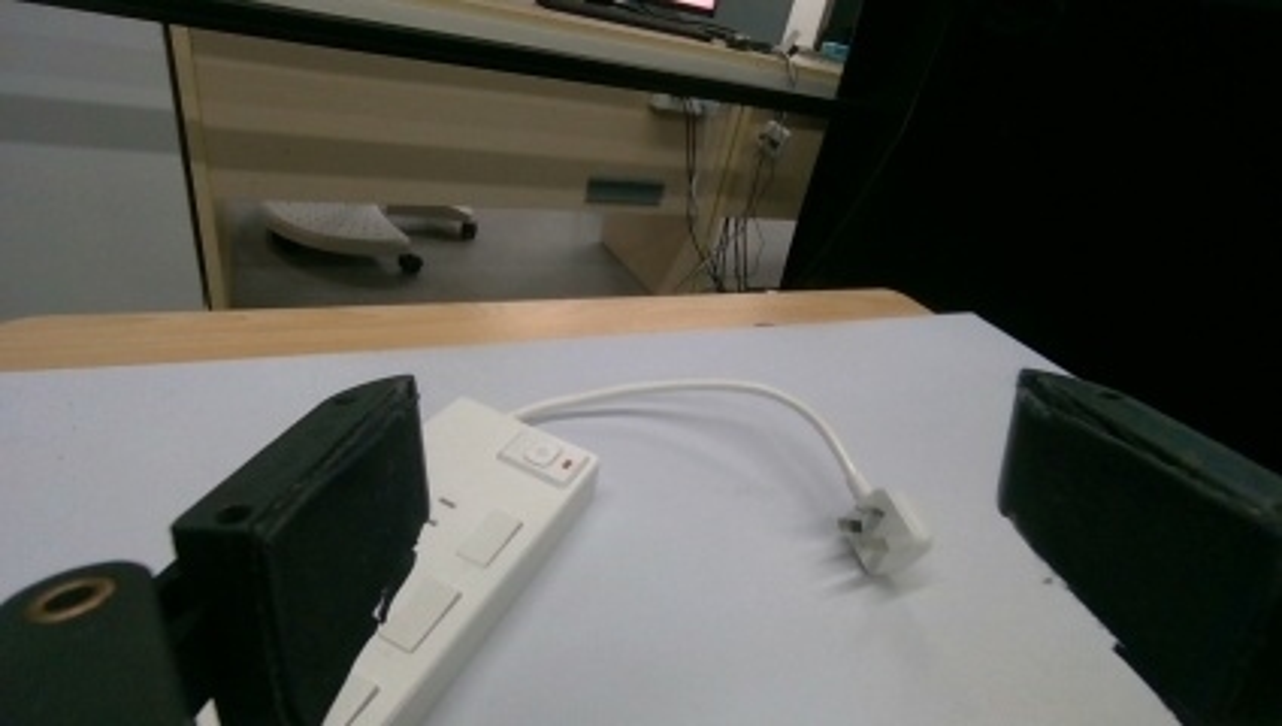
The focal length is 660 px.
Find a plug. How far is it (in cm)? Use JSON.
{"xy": [887, 536], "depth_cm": 32.2}
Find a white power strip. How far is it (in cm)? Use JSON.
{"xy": [509, 476], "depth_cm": 30.6}
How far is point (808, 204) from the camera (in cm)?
160.3
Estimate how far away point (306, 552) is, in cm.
6.5
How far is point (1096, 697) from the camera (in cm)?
29.9
